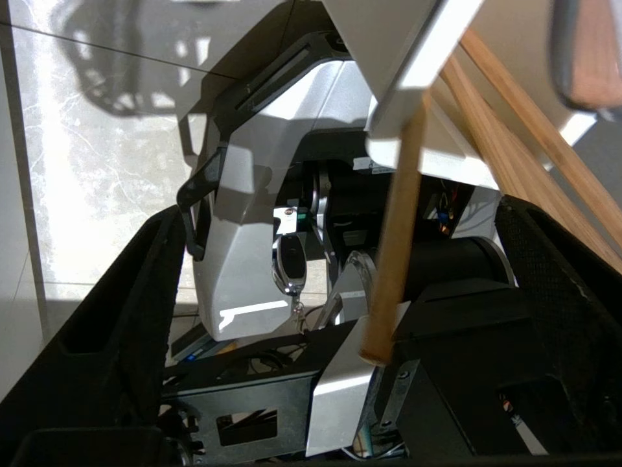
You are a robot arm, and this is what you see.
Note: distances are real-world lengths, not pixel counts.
Going straight from point x=66, y=88 to point x=359, y=174 covers 49.8 centimeters.
The photo places point x=86, y=146 at a depth of 75.8 centimeters.
Measured from the camera, the closer of point x=149, y=163 and point x=481, y=395 is point x=481, y=395.
Point x=66, y=88 has a depth from the camera of 68.5 centimeters.
Between point x=44, y=305 and point x=359, y=174, the nearer to the camera turns out to be point x=359, y=174.
The actual distance between point x=86, y=146 and point x=44, y=305 is close to 49.3 centimeters.
Along the camera's viewing axis, point x=9, y=28 is 61.5 centimeters out.
